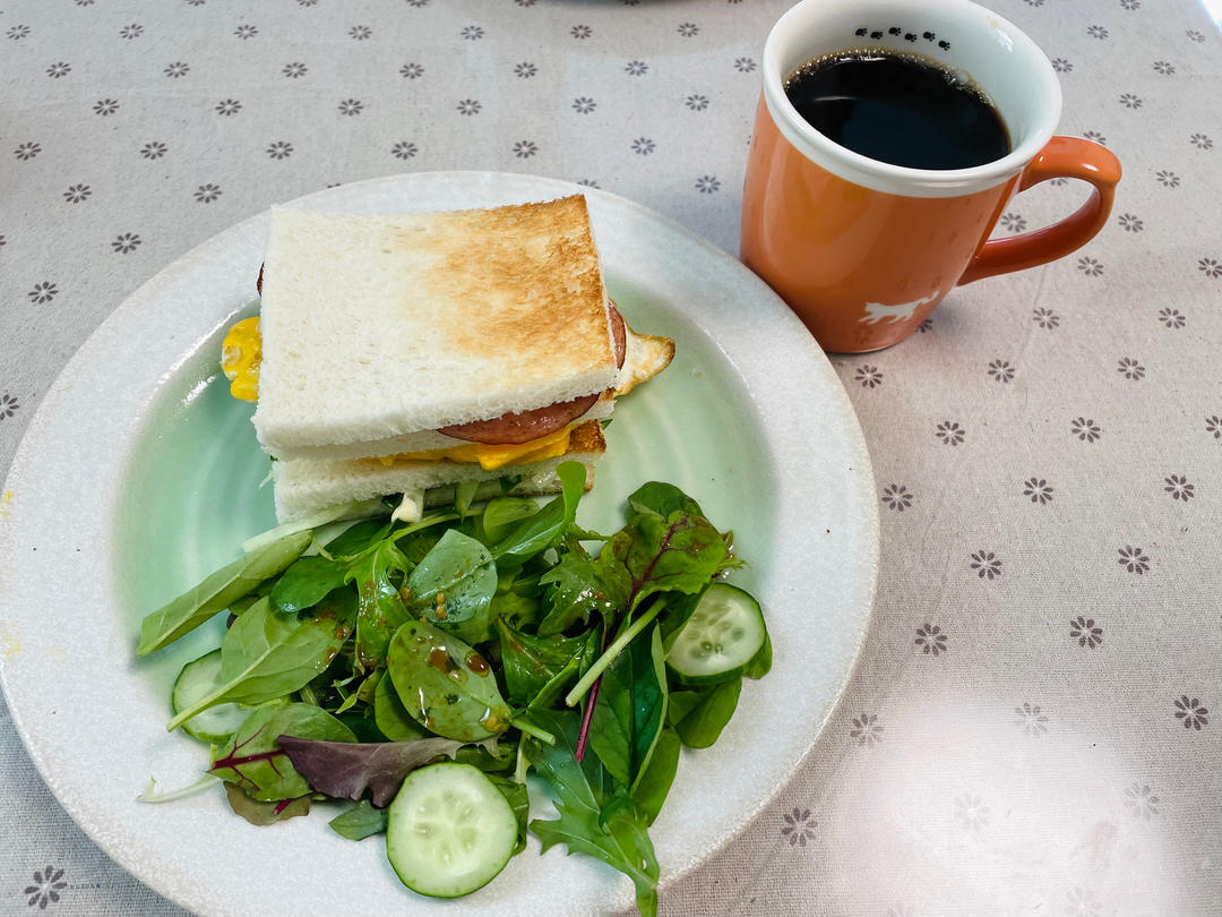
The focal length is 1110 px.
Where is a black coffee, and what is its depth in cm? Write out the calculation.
Location: (897, 110)
Endpoints: (788, 78), (1007, 139)
Apparent size = sqrt((1007 - 788)^2 + (139 - 78)^2) = 227 px
Real size ≈ 7.3 cm
Depth = focal length * real size / apparent size = 1110 * 7.3 / 227 = 35.7 cm
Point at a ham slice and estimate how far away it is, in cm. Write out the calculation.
Location: (538, 414)
Endpoints: (470, 442), (626, 349)
Apparent size = sqrt((626 - 470)^2 + (442 - 349)^2) = 182 px
Real size ≈ 5.8 cm
Depth = focal length * real size / apparent size = 1110 * 5.8 / 182 = 35.4 cm
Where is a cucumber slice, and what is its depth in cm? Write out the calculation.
Location: (449, 830)
Endpoints: (430, 894), (470, 764)
Apparent size = sqrt((470 - 430)^2 + (894 - 764)^2) = 136 px
Real size ≈ 3.5 cm
Depth = focal length * real size / apparent size = 1110 * 3.5 / 136 = 28.6 cm
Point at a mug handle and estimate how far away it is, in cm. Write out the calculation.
Location: (1067, 228)
Endpoints: (969, 283), (1108, 148)
Apparent size = sqrt((1108 - 969)^2 + (283 - 148)^2) = 194 px
Real size ≈ 6.2 cm
Depth = focal length * real size / apparent size = 1110 * 6.2 / 194 = 35.5 cm
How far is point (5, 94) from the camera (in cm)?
45.9
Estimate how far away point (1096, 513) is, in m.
0.377
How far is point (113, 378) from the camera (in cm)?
35.9
